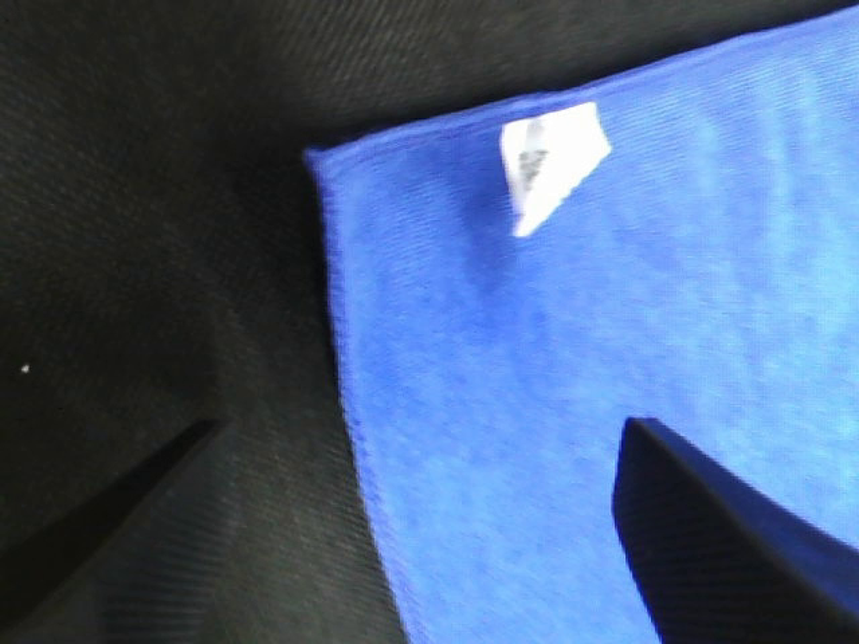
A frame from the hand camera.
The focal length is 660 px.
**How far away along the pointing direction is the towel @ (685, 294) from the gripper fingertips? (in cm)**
7.5 centimeters.

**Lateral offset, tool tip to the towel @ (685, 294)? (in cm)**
7.5 centimeters to the right.

